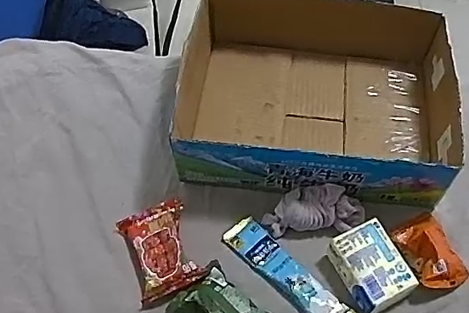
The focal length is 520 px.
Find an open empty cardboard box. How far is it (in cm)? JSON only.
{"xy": [322, 93], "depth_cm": 65.4}
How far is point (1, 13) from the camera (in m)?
0.923
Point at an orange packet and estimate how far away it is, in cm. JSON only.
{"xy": [428, 254], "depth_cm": 52.5}
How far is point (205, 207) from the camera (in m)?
0.562
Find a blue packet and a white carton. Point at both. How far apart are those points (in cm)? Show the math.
Blue packet: at (290, 288), depth ≈ 51.7 cm
White carton: at (370, 267), depth ≈ 51.2 cm
Gap across the image ≈ 8.4 cm
Depth gap = 51.7 − 51.2 = 0.5 cm
Straight-line distance = √(gap across the image² + depth gap²) = √(8.4² + 0.5²) = 8.4 cm
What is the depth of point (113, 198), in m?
0.561
